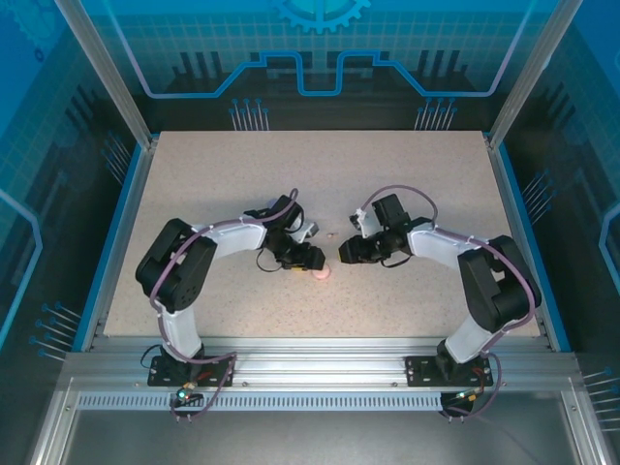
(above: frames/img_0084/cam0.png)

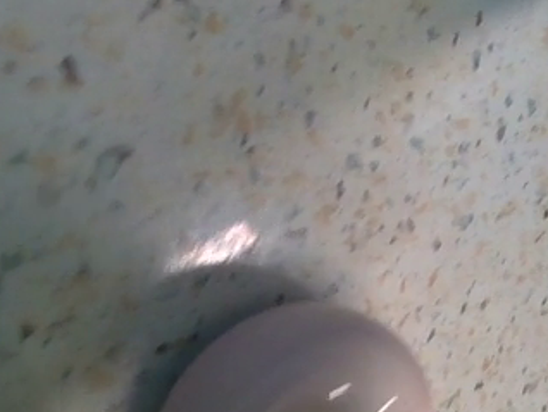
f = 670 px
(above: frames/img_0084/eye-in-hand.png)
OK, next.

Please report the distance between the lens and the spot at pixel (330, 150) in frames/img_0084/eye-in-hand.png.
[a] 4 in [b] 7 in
[a]
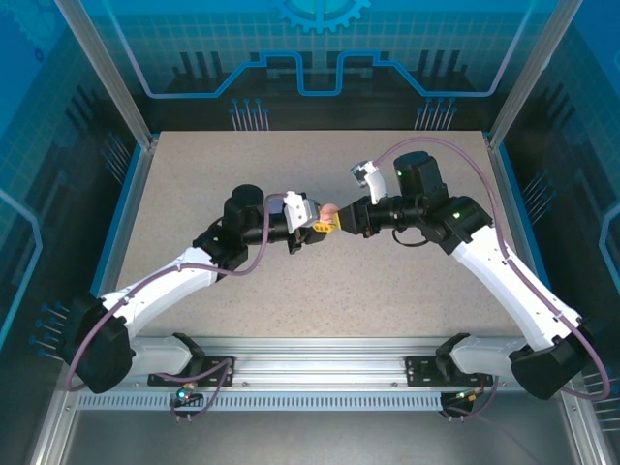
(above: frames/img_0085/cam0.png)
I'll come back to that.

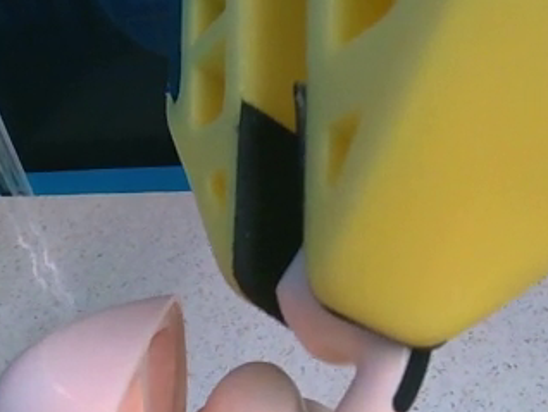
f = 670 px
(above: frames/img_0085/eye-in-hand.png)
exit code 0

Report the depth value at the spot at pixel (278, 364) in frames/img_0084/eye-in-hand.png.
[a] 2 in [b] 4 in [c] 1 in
[b]
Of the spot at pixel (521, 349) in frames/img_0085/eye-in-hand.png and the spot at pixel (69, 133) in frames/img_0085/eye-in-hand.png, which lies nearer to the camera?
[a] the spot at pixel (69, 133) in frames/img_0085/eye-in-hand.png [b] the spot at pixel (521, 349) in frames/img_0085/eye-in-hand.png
[b]
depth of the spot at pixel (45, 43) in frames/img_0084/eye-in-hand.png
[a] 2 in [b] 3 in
[b]
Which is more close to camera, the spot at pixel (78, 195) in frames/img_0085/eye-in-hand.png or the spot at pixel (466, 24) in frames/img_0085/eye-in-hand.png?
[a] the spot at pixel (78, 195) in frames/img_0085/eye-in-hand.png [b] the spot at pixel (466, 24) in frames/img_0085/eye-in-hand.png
[b]
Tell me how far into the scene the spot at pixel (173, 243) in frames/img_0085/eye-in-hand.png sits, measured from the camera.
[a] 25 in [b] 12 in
[a]
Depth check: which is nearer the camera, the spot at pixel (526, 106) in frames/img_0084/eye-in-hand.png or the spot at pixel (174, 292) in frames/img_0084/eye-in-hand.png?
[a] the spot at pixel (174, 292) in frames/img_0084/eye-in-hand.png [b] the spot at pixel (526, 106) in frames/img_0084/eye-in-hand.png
[a]
